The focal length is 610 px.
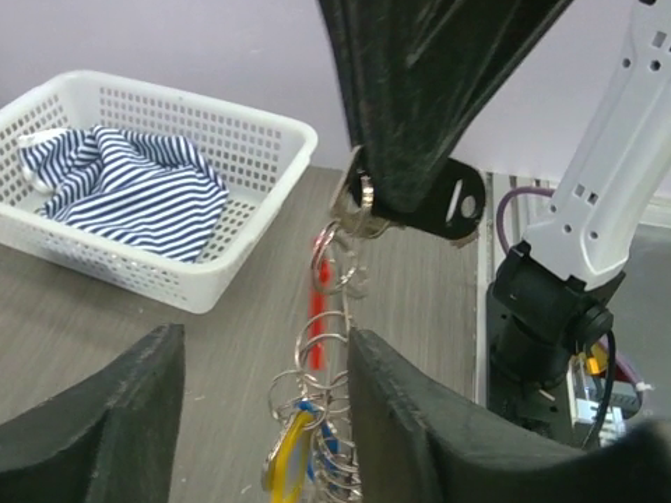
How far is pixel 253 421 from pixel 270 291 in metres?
0.16

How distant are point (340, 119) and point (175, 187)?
243mm

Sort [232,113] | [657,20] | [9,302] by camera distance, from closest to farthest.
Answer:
1. [657,20]
2. [9,302]
3. [232,113]

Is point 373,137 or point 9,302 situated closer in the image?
point 373,137

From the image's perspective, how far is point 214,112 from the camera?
696mm

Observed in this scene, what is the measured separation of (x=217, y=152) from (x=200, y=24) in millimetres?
165

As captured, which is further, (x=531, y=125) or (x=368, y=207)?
(x=531, y=125)

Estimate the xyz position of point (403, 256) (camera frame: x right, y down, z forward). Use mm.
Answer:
(73, 6, 687)

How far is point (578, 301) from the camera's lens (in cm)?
46.5

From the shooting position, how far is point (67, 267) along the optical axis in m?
0.62

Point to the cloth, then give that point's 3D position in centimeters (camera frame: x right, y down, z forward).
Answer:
(129, 187), at (-22.8, -7.0, 64.8)

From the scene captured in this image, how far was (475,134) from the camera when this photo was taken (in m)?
0.79

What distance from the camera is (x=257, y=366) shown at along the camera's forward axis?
0.56 m

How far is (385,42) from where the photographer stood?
0.14 m

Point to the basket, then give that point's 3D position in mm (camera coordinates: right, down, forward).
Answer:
(115,264), at (-209, 12, 553)

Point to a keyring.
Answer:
(319,334)

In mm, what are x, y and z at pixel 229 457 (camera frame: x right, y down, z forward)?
(-88, 170, 488)

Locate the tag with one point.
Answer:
(287,453)

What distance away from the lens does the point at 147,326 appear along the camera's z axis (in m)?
0.58

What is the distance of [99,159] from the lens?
26.71 inches

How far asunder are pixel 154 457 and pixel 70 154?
0.67 meters
